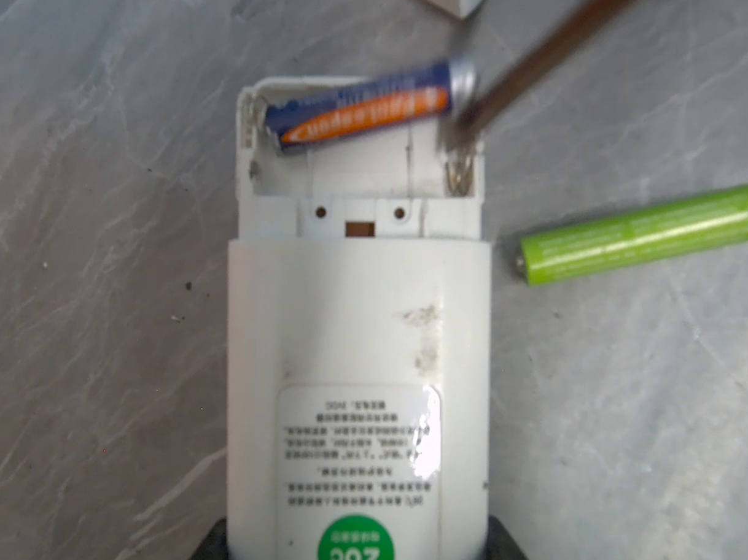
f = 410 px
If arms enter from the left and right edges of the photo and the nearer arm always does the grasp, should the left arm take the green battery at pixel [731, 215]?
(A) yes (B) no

(B)

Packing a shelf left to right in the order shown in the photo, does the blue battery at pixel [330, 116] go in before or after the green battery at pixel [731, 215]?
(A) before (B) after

(A)

